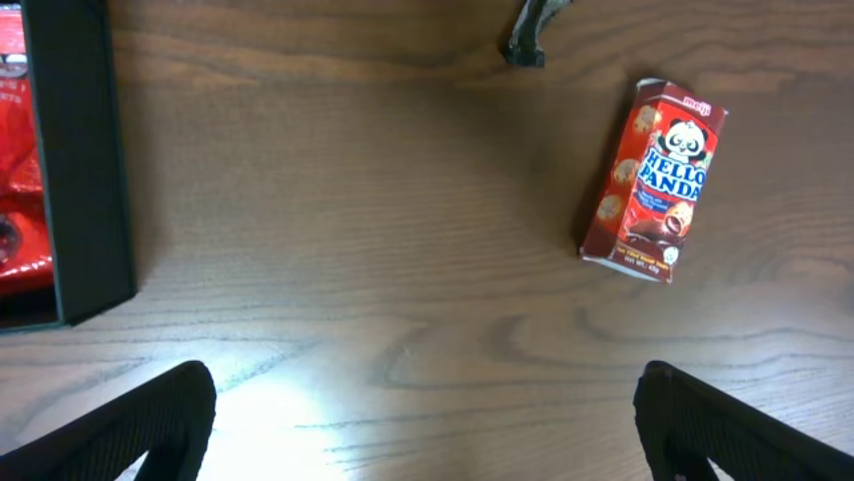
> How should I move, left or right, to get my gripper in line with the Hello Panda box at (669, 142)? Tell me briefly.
To line up with the Hello Panda box at (669, 142), the gripper must shift right.
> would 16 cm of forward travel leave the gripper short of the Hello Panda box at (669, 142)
Yes.
